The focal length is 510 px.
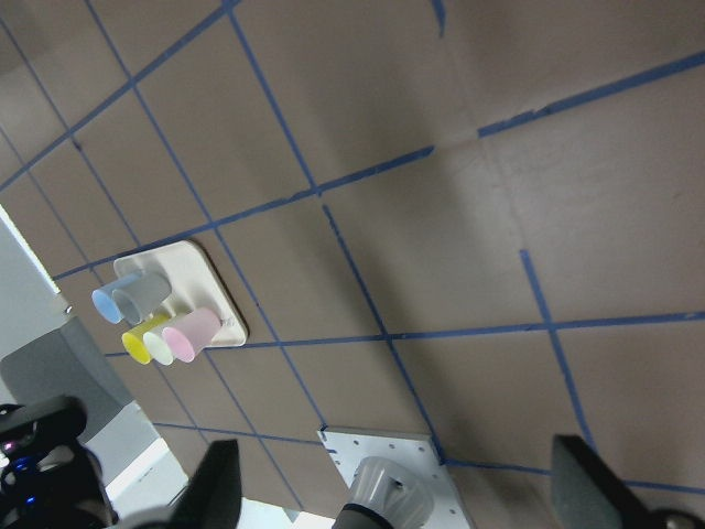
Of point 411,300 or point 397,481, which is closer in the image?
point 411,300

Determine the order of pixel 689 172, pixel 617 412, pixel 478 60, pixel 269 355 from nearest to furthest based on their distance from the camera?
pixel 689 172
pixel 478 60
pixel 617 412
pixel 269 355

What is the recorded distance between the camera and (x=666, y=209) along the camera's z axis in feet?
1.540

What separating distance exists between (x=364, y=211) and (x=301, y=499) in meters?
0.829

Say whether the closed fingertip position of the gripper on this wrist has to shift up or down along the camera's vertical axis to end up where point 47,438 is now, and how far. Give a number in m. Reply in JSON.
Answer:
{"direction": "down", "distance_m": 0.046}

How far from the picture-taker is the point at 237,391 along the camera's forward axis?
3.550 ft

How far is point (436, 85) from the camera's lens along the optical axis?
1.714ft

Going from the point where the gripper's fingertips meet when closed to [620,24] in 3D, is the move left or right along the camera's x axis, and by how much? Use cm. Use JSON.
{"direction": "right", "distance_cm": 20.5}

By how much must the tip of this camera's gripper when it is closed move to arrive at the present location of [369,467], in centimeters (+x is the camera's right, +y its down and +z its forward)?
(1.4, 29.6, 73.3)

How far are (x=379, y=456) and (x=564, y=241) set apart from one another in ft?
1.779

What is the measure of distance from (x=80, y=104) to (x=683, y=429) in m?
0.986

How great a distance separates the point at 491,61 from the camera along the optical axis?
1.583 ft

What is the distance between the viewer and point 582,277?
1.796ft

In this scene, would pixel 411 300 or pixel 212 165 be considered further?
pixel 212 165

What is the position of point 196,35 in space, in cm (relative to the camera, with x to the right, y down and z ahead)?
(-20.1, -29.1, 65.1)

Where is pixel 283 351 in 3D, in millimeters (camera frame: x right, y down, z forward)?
(-127, 154, 913)

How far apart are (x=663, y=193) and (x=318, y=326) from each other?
52.3 centimetres

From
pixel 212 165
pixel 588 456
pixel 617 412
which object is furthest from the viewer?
pixel 212 165

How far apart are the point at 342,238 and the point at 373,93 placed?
210 millimetres

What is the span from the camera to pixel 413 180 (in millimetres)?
594

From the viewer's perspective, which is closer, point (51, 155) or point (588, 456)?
point (588, 456)

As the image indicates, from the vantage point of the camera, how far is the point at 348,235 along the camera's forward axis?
2.265 feet

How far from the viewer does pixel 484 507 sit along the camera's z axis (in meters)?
0.843

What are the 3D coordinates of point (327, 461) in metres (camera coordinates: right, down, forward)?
(-0.055, 0.396, 1.032)

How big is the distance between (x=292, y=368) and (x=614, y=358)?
543 mm

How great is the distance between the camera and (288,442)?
3.543 feet

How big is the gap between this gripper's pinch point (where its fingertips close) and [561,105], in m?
0.412
